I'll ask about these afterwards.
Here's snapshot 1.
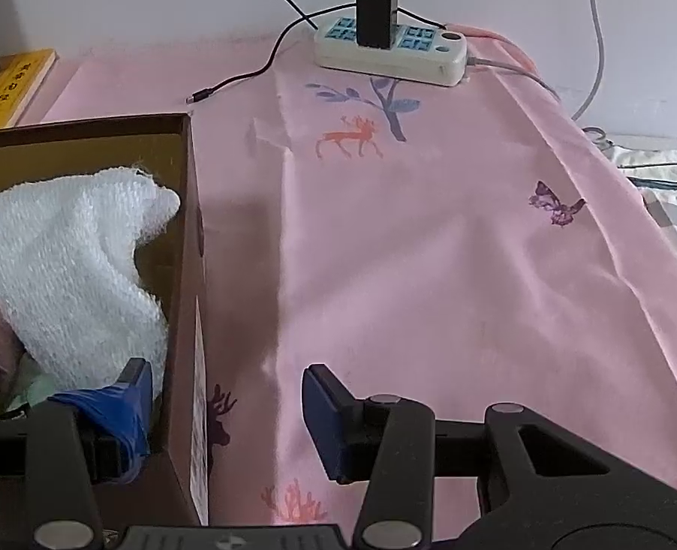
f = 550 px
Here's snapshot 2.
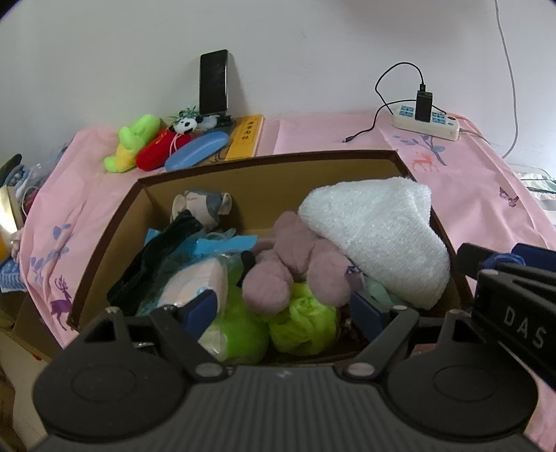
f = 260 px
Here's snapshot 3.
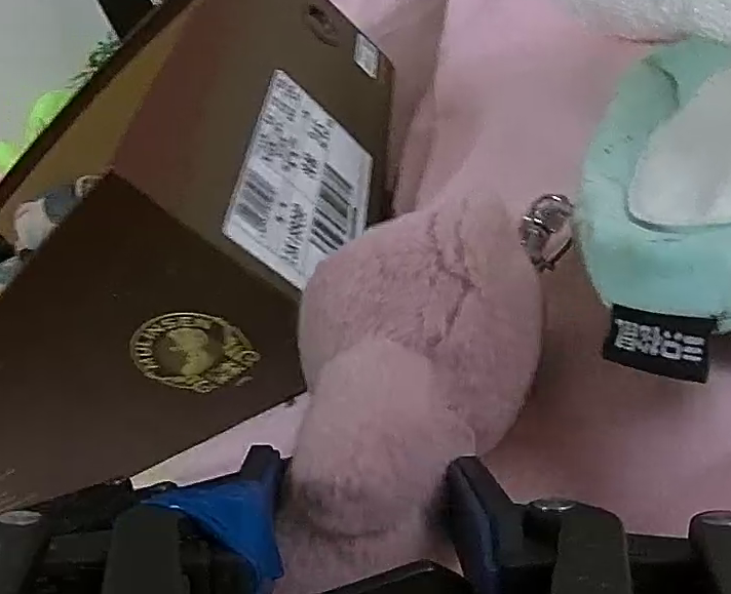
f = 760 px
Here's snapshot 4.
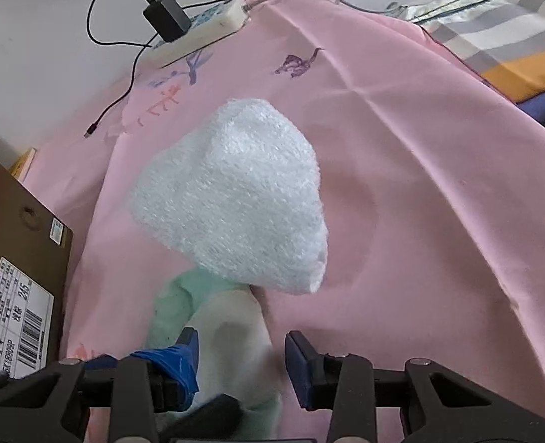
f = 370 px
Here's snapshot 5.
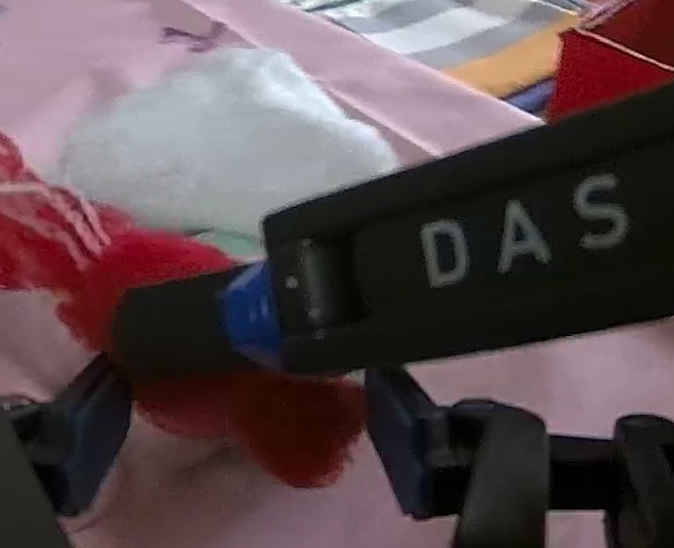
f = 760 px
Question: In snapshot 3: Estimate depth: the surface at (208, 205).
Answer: Approximately 9.2 inches.

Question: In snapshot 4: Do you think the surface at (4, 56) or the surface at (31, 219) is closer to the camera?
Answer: The surface at (31, 219).

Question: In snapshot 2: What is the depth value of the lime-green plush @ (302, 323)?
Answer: Approximately 7.3 inches.

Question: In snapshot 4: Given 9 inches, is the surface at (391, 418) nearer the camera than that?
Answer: Yes.

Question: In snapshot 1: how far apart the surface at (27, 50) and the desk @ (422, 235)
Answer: Approximately 21.4 inches.

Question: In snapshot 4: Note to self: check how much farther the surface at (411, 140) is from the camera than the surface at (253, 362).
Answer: Approximately 2.0 inches.

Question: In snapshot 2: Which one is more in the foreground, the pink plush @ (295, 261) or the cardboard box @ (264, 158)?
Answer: The pink plush.

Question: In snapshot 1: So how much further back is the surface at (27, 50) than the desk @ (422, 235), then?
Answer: Approximately 7.8 inches.

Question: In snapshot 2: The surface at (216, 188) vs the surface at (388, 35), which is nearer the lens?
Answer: The surface at (216, 188).

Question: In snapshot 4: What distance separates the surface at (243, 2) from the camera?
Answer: Approximately 19.5 inches.

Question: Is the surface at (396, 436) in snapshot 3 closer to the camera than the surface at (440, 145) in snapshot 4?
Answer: Yes.

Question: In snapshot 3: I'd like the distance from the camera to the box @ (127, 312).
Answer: Approximately 9.7 inches.

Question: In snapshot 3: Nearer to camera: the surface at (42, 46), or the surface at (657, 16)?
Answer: The surface at (657, 16).

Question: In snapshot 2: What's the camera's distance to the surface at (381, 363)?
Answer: Approximately 2.4 inches.

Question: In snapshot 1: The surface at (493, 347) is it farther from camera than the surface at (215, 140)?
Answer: No.

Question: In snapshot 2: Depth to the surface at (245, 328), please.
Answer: Approximately 7.2 inches.

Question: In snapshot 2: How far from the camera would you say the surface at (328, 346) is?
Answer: Approximately 7.9 inches.

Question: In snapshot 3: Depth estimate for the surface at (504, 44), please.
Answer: Approximately 11.9 inches.

